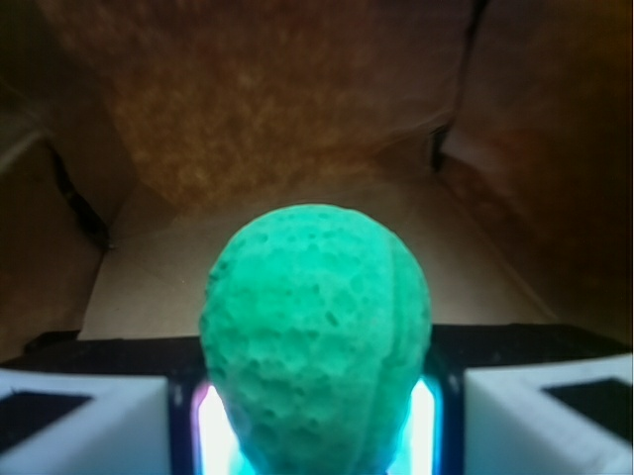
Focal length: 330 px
How far from the camera would you say point 418,72 is? Measure in centimeters. No need to be exact. Say it as you would aloud. -> twelve centimetres
Compute the depth of point 130,29 in camera coordinates. Measure in centimeters. No need to be exact. Say it as you would aloud. -> nine centimetres
So how far away from us is point 170,265 in this picture? Measure in centimeters. No need to be exact. Say it as you would aloud. -> thirteen centimetres
Say the depth of point 592,40. Measure in centimeters. No need to be exact. Say it as you would aloud. -> eight centimetres
Measure the straight-line distance from point 291,82 to point 592,40. Measure in centimeters. No need to be exact. Say it as you would aloud. -> nine centimetres
Judging from the image, how far is point 170,265 from point 41,110? Measure in centimeters. No need to be exact. Say it as you would aloud. -> seven centimetres
Give me the range from the camera to point 41,110. Measure in centimeters. No need to be exact. Say it as you would aloud. -> nine centimetres
Could you tell me how far apart point 130,29 and point 500,207 really are? Measure in centimeters. No need to be exact. Say it as you would aloud. -> fifteen centimetres
